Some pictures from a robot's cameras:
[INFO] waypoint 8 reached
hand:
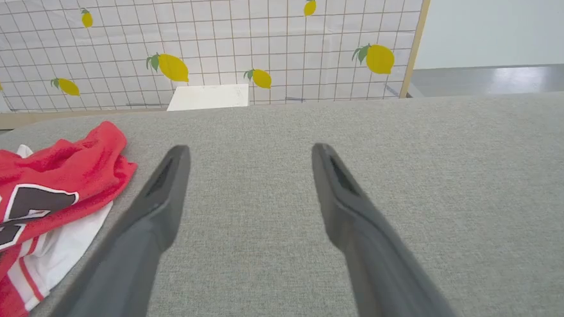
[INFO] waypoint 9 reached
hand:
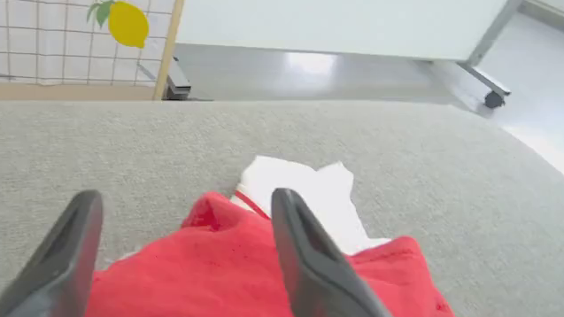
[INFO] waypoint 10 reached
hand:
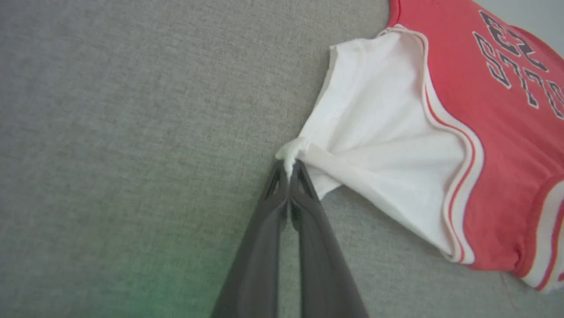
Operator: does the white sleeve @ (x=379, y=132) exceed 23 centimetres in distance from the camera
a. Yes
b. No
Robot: b
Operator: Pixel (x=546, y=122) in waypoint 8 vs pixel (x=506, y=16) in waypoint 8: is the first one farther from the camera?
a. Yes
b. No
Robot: b
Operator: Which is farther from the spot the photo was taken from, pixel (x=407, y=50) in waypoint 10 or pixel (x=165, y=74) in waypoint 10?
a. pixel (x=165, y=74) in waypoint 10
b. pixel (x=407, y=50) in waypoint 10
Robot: b
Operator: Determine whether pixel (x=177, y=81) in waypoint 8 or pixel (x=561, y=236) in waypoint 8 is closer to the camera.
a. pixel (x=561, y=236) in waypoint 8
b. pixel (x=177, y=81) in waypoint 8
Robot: a
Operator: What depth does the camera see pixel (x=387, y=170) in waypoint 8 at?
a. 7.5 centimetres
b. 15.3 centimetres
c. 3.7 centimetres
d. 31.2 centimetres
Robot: d
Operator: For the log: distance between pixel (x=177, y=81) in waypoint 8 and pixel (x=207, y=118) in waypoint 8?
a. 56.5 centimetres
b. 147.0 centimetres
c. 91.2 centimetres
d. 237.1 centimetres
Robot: a
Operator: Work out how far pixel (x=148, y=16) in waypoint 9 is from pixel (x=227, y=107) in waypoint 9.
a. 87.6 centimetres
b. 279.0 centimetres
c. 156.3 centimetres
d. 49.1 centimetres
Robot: d
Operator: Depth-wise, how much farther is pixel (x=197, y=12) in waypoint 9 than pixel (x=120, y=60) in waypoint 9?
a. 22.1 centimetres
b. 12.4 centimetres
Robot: a
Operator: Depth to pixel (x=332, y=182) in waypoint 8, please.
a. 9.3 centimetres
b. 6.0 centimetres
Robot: a
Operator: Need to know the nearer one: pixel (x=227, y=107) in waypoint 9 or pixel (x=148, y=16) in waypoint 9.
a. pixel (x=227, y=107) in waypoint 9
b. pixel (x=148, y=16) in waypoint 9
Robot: a
